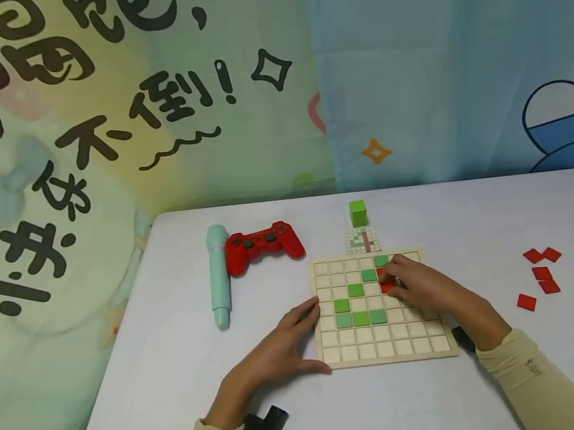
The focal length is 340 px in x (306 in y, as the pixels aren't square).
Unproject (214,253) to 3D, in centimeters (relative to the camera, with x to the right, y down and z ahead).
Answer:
(-14.1, 8.5, 67.9)

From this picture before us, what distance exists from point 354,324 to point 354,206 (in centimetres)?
24.4

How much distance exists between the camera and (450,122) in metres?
0.648

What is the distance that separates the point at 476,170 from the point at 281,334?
0.595 m

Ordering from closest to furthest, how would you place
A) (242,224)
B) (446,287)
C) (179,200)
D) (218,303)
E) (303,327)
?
(446,287), (303,327), (218,303), (242,224), (179,200)

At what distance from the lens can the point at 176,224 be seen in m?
0.767

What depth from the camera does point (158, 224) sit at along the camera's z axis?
0.783 m

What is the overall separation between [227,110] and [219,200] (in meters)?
0.271

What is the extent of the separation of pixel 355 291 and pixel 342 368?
14.5 cm

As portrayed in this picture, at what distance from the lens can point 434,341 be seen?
521 millimetres

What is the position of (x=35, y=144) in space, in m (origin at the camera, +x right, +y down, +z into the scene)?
(-0.363, -0.114, 0.525)

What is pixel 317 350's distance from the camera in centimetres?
54.5

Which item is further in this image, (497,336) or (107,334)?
(107,334)

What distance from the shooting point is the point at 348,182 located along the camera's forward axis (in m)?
0.783

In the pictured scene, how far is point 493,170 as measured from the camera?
754mm

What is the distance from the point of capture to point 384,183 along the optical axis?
0.786m

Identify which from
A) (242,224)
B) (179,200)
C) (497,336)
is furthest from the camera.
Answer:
(179,200)

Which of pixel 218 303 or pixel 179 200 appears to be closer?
pixel 218 303

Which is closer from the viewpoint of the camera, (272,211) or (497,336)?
(497,336)

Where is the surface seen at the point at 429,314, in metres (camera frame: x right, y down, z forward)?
(0.237, 0.184, 0.543)

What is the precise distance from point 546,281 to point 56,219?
79.3cm

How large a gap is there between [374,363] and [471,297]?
188 mm

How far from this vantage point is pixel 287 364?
49.0 cm
